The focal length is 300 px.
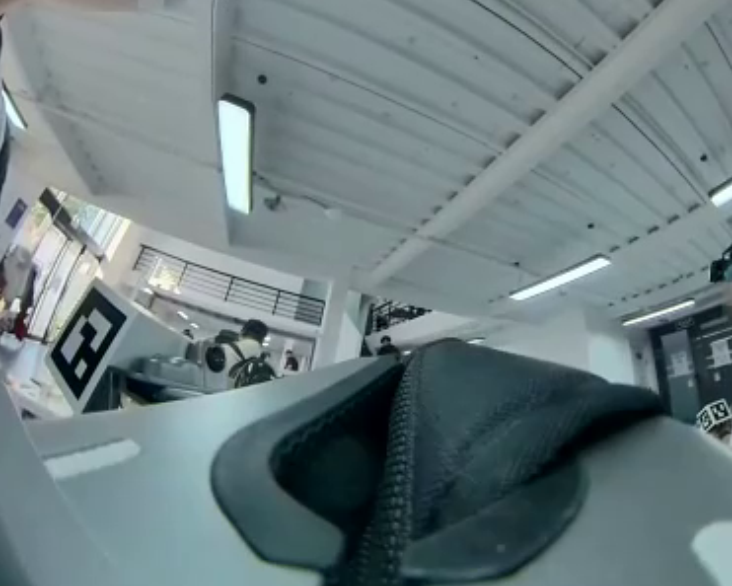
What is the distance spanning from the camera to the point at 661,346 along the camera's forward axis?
180.46 inches

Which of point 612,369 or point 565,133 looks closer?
point 565,133

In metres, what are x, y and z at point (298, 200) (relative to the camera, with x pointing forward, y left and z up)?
(2.794, 0.670, 0.879)

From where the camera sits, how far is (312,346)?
3.958 m

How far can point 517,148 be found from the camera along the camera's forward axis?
5.234 feet

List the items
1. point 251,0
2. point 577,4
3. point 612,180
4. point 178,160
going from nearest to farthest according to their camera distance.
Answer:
point 577,4
point 251,0
point 612,180
point 178,160

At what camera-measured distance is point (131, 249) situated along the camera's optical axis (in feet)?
26.332

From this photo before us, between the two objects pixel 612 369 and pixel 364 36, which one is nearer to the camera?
pixel 364 36

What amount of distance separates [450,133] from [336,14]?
1023mm

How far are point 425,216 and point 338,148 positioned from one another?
1094 mm

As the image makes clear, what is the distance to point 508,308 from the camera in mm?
4668

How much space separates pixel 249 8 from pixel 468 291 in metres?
4.264

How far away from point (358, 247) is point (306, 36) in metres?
2.528

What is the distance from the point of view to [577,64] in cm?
102.3

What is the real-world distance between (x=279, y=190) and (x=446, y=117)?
1.728 m

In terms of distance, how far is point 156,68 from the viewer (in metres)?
1.470

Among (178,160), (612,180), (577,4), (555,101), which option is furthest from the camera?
(178,160)

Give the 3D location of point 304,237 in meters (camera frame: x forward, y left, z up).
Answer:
(3.525, 0.739, 0.640)

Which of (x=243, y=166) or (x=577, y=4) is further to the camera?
(x=243, y=166)

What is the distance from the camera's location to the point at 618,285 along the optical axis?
11.775 ft

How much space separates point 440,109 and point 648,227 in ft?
8.570

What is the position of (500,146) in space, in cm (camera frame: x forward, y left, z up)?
(173.1, -91.7, 97.1)

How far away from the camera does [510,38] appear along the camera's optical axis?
3.308 ft
